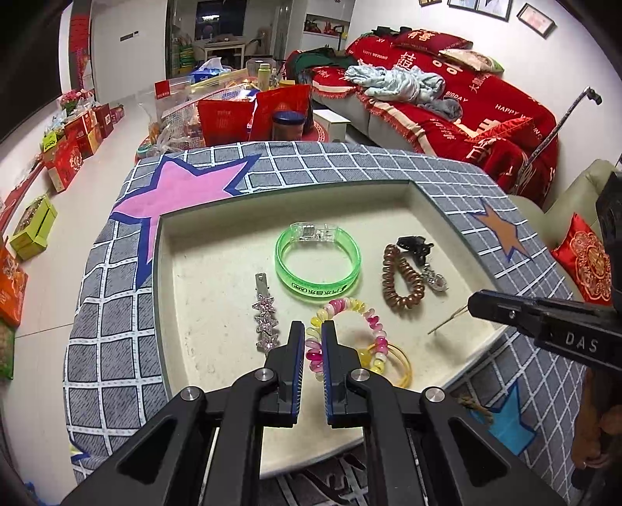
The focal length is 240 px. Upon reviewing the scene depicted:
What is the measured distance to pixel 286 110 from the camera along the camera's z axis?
0.612m

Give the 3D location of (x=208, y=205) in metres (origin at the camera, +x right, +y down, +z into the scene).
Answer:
(-0.094, -0.055, 0.195)

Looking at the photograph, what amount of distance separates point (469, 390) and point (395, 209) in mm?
221

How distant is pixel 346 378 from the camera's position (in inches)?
3.13

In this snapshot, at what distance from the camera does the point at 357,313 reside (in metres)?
0.186

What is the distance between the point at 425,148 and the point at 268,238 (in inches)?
43.90

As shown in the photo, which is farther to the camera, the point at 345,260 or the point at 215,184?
the point at 215,184

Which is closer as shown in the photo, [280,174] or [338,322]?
[338,322]

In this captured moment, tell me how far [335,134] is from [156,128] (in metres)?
1.260

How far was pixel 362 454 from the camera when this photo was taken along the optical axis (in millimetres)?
124

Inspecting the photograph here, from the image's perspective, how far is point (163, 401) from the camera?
0.124m

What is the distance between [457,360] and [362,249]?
0.459 ft

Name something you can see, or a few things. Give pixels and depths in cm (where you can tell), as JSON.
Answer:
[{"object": "pink star", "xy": [175, 191], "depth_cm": 25.2}, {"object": "sparkly star clip", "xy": [265, 315], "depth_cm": 16.7}, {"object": "yellow band", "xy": [405, 363]}, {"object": "blue star", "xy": [509, 424]}, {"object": "sofa", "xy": [483, 107], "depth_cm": 102.0}, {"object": "desk", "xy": [117, 350], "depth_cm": 13.4}]

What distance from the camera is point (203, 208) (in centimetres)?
19.3

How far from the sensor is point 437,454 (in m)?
0.044

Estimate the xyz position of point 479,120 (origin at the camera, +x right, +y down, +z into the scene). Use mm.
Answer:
(1075, -945, 1057)

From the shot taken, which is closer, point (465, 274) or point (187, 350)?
point (187, 350)

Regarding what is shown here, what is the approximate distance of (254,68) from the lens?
2.586 feet
